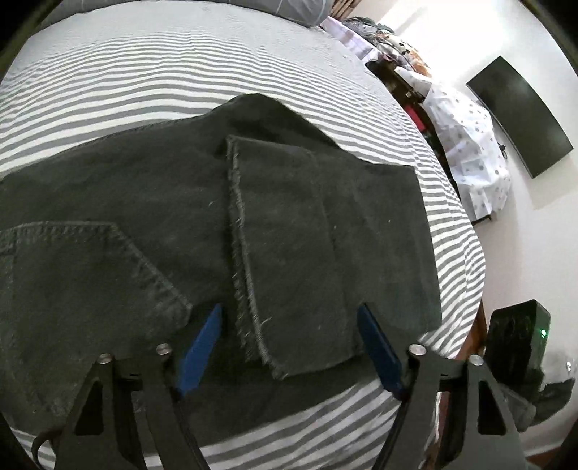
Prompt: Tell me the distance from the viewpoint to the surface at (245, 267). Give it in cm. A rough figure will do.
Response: The camera sees the surface at (245, 267) at a depth of 12 centimetres.

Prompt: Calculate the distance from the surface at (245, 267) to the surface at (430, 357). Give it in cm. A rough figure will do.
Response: The distance of the surface at (245, 267) from the surface at (430, 357) is about 10 centimetres.

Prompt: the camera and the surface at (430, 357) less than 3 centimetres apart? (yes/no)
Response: no

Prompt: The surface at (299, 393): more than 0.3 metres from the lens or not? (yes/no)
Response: no

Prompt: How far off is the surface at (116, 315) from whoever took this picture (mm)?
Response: From the viewpoint of this photo, the surface at (116, 315) is 85 millimetres away.

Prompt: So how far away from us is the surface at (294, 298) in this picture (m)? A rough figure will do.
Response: The distance between the lens and the surface at (294, 298) is 0.13 metres.

